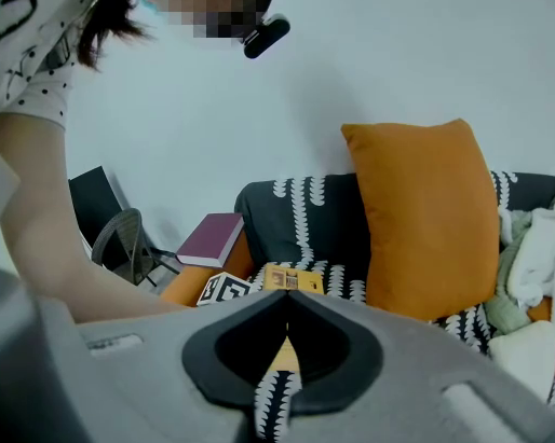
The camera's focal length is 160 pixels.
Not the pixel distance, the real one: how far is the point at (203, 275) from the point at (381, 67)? 752 millimeters.
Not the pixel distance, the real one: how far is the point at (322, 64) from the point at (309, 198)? 406 millimeters.
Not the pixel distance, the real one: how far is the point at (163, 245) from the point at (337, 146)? 1593 millimeters.
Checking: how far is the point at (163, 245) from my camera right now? 1352 millimeters.
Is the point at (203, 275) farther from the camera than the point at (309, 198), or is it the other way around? The point at (309, 198).
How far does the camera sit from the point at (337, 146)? 448 millimeters.
